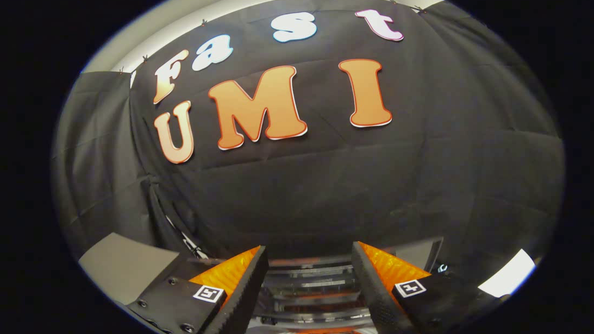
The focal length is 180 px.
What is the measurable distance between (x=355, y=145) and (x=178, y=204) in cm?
105.1

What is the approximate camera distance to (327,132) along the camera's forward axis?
645 millimetres

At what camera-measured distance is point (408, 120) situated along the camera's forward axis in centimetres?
58.1

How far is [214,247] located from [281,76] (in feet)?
3.878

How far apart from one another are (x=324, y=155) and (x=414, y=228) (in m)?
0.641

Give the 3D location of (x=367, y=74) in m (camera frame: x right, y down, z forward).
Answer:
(0.276, -0.435, 0.567)

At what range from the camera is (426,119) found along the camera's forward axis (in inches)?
22.10

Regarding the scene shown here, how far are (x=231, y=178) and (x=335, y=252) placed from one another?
65.3 cm

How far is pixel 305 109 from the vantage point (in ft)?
2.084

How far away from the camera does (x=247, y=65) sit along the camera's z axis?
61.8 cm

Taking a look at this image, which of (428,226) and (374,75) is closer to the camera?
(374,75)

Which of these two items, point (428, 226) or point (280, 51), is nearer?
point (280, 51)

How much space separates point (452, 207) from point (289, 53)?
114.8 cm

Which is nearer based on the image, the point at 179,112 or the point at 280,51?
the point at 280,51

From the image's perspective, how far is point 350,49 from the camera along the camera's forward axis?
552 millimetres

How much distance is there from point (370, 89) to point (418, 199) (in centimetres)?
59.6

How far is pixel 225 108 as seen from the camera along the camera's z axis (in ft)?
2.182

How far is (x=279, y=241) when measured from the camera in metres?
0.809

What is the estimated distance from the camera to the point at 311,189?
2.318ft

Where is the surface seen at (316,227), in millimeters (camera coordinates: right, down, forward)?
(84, 314, 750)

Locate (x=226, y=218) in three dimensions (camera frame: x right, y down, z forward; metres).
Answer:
(-0.365, 0.297, 0.816)
